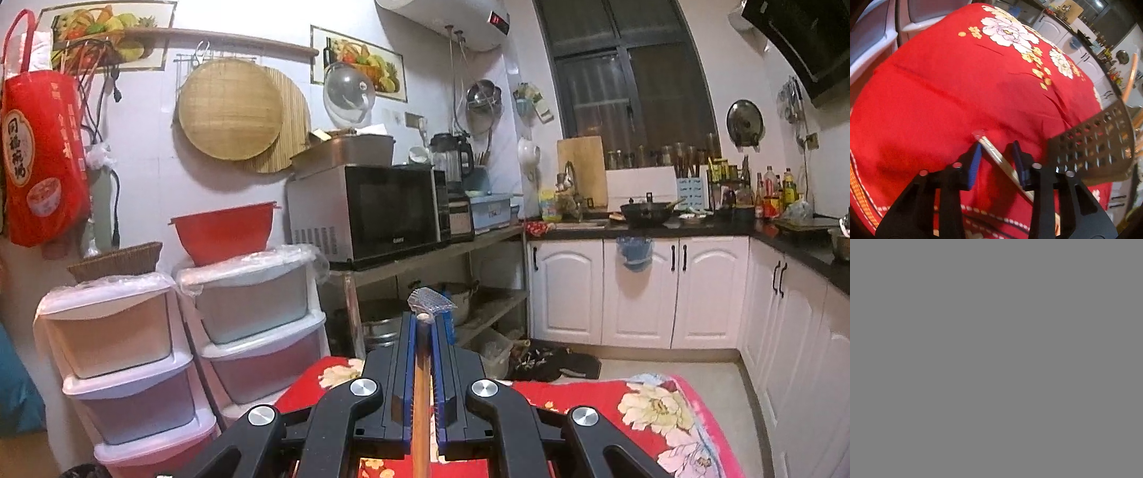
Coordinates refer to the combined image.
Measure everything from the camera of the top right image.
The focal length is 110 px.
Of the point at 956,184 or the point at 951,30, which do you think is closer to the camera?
the point at 956,184

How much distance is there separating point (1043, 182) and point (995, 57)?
7.32 inches

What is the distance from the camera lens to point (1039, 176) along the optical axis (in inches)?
2.60

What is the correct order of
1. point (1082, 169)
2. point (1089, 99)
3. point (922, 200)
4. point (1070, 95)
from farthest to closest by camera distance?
point (1089, 99), point (1070, 95), point (1082, 169), point (922, 200)

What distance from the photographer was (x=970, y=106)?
12.3 centimetres

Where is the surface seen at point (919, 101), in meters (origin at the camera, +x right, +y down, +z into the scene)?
(-0.084, -0.017, 0.101)

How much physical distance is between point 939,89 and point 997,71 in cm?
9.0

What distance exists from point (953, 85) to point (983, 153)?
0.274ft

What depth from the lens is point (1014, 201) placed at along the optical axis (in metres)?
0.10

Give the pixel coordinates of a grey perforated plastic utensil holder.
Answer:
[1093,145]

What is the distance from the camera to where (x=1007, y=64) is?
0.592ft

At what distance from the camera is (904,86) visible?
9.8cm

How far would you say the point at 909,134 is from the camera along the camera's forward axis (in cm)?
8.6

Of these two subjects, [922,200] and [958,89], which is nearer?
[922,200]

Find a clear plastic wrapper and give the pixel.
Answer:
[996, 156]

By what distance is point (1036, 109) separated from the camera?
0.16m

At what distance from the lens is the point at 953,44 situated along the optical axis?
15.2 centimetres

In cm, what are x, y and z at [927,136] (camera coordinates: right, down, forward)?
(-6.6, 1.9, 9.4)

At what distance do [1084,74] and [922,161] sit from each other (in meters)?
0.63
